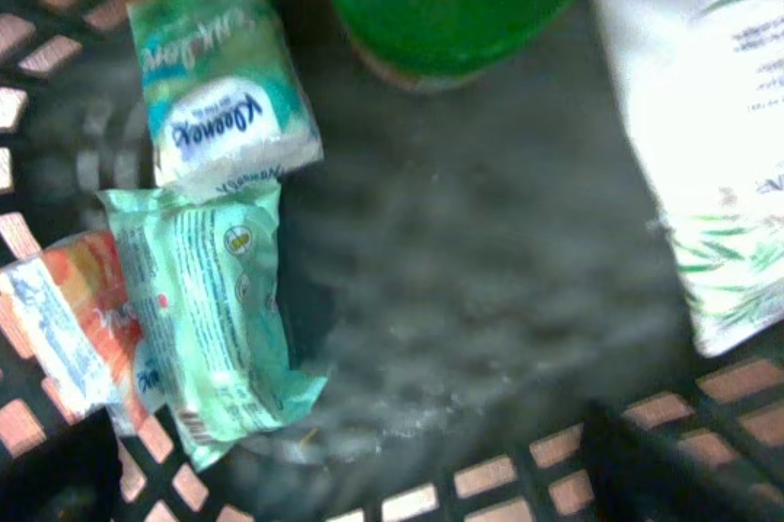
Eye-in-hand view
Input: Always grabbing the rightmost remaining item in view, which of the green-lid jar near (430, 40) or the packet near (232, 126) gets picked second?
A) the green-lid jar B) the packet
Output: B
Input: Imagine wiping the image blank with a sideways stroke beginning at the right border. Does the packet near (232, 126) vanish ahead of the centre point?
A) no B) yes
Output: A
